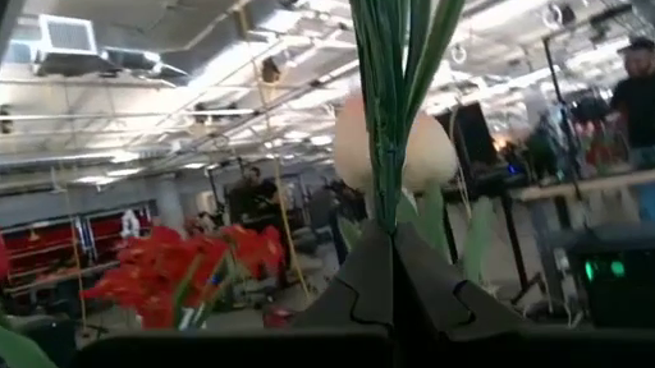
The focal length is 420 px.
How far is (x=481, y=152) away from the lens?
2.768 meters

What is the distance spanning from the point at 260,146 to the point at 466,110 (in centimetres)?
302.8

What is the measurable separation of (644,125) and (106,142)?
16.800 ft

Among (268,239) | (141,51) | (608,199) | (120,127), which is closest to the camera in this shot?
(268,239)

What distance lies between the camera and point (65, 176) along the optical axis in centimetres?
476.5

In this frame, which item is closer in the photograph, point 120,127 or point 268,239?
point 268,239

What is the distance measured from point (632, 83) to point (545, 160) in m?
0.695

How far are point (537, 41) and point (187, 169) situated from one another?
13.865 feet

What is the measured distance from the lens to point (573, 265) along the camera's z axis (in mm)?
2169

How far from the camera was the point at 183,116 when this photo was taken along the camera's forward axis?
5123mm

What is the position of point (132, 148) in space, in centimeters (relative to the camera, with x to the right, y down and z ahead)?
(-231.5, -42.1, 503.4)

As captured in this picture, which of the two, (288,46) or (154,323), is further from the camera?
(288,46)

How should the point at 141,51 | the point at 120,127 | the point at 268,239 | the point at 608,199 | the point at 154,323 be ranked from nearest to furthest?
1. the point at 154,323
2. the point at 268,239
3. the point at 608,199
4. the point at 141,51
5. the point at 120,127

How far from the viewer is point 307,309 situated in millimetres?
64

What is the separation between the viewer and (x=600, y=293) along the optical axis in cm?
207.3

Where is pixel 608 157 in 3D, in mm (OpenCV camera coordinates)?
(1782, -165, 2500)

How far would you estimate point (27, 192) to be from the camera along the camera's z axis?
15.138 feet

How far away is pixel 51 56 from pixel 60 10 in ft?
1.291

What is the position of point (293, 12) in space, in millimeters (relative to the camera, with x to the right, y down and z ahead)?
(-299, -1540, 3679)

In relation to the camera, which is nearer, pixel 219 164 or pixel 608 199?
pixel 608 199

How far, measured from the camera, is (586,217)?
237.6 cm

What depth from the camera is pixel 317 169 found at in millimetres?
5294

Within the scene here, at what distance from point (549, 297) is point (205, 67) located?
360.1 cm
